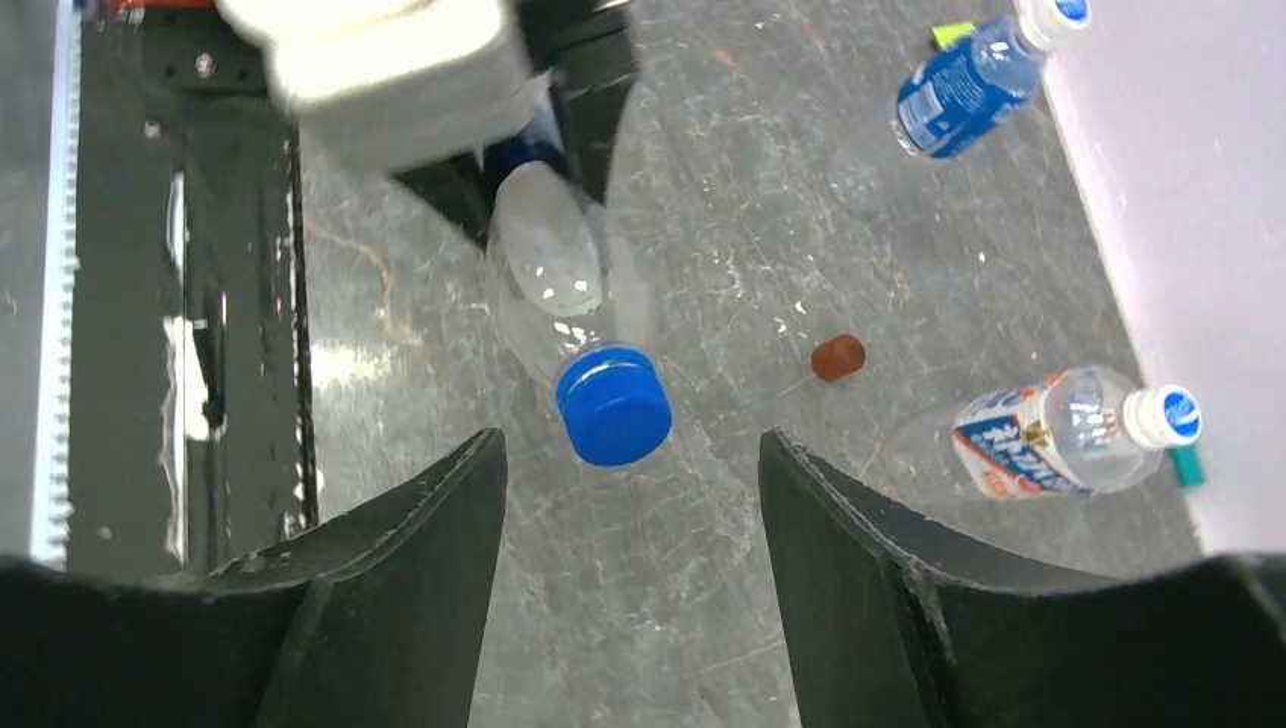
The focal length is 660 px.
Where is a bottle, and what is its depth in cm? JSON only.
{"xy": [975, 82], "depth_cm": 40.6}
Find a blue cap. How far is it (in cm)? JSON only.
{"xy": [608, 393], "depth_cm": 18.1}
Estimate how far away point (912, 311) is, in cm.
54.4
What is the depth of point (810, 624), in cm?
10.5
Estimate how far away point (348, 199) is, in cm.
43.1
